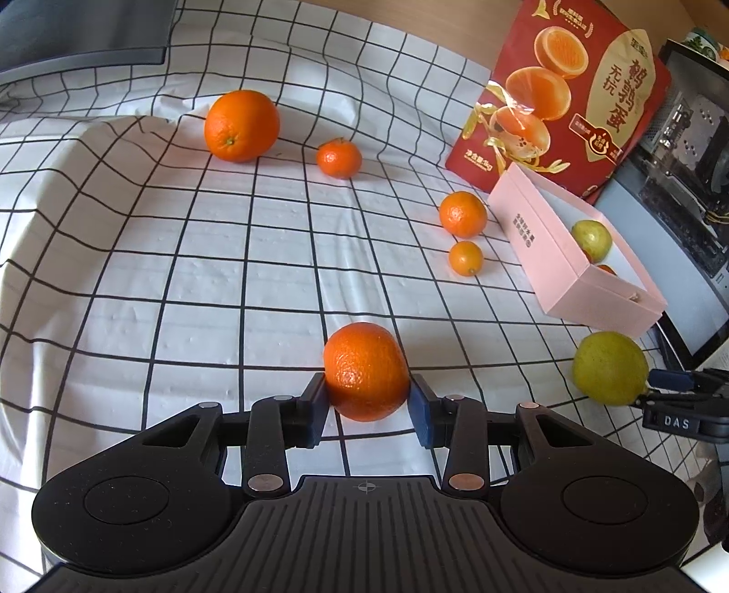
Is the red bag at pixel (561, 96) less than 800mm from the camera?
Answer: yes
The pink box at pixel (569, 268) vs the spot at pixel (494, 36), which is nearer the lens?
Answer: pink box at pixel (569, 268)
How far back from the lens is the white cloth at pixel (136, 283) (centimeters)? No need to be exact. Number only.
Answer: 17
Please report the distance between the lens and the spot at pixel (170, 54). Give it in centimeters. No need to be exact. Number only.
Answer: 26
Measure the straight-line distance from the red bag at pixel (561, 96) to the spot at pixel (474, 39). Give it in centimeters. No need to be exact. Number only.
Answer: 14
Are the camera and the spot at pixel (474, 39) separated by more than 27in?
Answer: no
